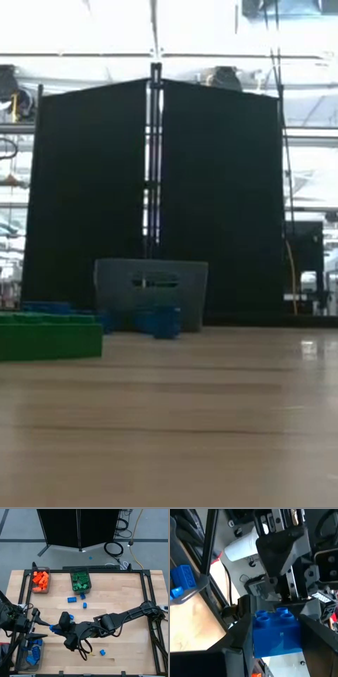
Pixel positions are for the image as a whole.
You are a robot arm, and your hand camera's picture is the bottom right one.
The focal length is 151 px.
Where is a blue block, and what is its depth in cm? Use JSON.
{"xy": [276, 632], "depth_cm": 9.3}
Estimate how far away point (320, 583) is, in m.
0.216
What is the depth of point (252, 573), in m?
2.749
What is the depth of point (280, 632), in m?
0.093
